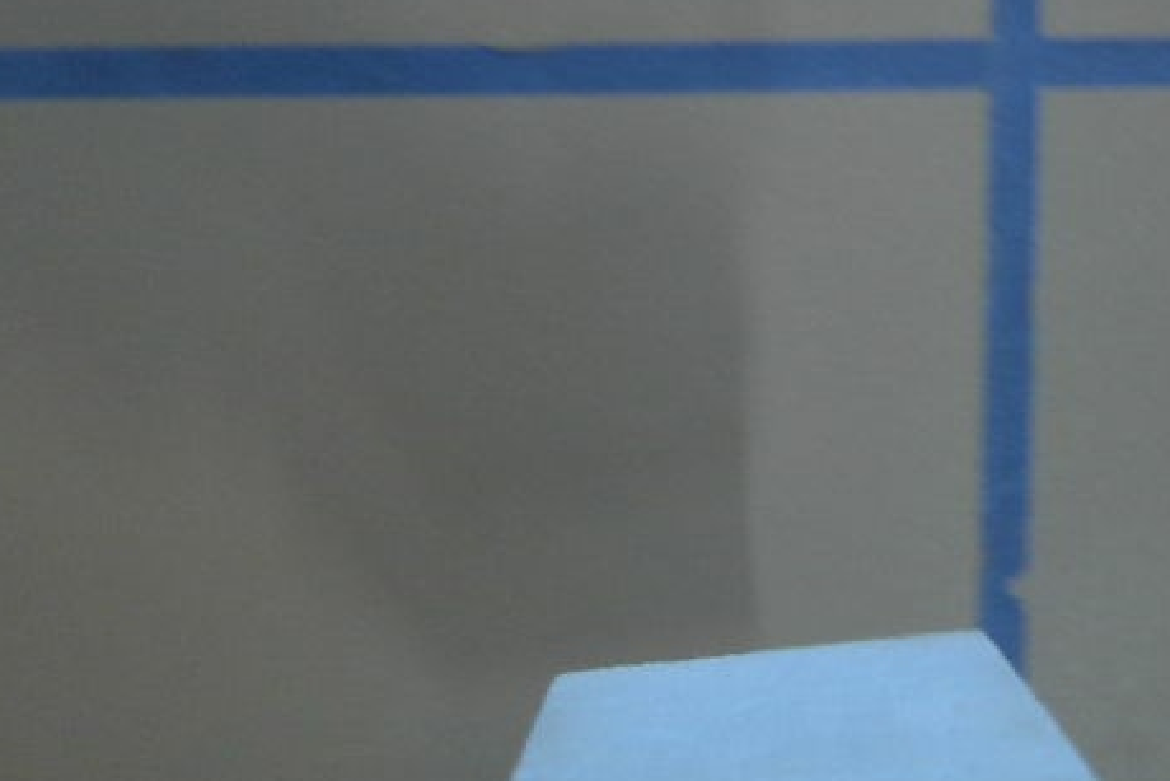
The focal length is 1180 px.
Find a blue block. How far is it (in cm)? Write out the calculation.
Pixel: (899, 759)
Edge pixels: (525, 755), (1074, 755)
Apparent size = 1074 − 525 = 549 px
Actual size ≈ 6.9 cm
Distance = focal length × actual size ÷ apparent size = 1180 × 6.9 ÷ 549 = 14.8 cm
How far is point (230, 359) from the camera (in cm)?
22.5
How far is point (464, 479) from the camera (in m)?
0.227
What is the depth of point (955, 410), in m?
0.229
